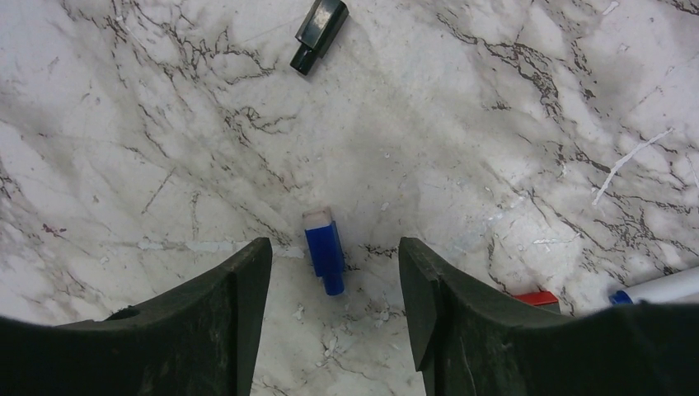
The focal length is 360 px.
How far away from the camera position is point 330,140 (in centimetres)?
16.7

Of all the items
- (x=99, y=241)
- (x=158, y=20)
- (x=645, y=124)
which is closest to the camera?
(x=645, y=124)

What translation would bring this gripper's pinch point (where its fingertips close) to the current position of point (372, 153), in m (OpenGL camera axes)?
(0.016, 0.040, -0.016)

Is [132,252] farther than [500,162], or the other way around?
[132,252]

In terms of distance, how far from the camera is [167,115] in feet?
0.575

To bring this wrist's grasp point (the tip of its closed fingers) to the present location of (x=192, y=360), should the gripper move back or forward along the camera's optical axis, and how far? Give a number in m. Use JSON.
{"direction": "back", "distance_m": 0.076}

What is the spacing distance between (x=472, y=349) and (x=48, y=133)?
0.744 feet

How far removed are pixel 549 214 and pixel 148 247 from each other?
198mm

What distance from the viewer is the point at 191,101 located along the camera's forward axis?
17.3 centimetres

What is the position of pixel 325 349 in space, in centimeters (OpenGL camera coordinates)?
(-1.4, -7.6, -18.2)

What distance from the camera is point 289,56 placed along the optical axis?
0.164 metres

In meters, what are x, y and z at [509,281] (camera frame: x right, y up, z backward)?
(0.073, -0.038, -0.166)

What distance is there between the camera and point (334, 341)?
0.181m

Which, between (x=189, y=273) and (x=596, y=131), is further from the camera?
(x=189, y=273)

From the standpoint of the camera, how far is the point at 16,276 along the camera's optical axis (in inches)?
7.89

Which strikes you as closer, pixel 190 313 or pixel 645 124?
pixel 190 313

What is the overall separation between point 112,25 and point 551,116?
0.688 ft

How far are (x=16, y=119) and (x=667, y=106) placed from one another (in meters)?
0.310

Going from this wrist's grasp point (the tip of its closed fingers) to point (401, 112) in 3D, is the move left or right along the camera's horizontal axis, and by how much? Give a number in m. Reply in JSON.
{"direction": "right", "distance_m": 0.029}

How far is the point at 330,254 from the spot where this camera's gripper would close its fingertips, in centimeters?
1.6

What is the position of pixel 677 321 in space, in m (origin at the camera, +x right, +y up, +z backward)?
(0.031, -0.012, -0.034)

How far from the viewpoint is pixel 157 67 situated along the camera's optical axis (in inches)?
6.79

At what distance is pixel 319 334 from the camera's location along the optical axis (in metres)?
0.181

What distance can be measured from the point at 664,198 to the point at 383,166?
0.399 feet

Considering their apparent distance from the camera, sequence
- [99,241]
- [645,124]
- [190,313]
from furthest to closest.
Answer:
1. [99,241]
2. [645,124]
3. [190,313]

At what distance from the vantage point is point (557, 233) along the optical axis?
16.0cm

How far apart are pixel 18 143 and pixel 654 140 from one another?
308 millimetres
